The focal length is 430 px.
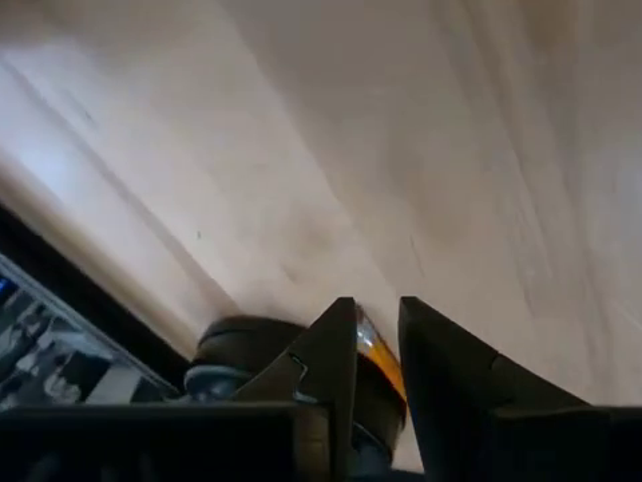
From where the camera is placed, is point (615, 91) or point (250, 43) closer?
point (615, 91)

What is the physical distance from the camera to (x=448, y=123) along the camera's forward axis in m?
0.108

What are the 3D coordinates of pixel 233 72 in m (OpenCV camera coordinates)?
(-0.024, -0.046, 0.120)

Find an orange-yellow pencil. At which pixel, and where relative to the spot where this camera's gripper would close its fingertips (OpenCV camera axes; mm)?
(377, 355), offset (10, 32, 86)

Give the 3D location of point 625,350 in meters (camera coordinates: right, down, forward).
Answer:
(0.107, 0.038, 0.145)

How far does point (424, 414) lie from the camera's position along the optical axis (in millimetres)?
81

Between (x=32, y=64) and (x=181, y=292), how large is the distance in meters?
0.124

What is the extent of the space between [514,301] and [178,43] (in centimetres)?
13.3

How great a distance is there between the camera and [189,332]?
10.63 inches

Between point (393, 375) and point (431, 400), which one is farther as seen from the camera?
point (393, 375)

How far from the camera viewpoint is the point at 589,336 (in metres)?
0.147

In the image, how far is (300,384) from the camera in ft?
0.207

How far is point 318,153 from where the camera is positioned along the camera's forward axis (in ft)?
0.427

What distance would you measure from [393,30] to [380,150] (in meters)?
0.034

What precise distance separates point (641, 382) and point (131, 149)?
208 millimetres

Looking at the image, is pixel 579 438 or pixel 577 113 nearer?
pixel 579 438

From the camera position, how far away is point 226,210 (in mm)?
167

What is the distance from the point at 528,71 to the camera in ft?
0.302
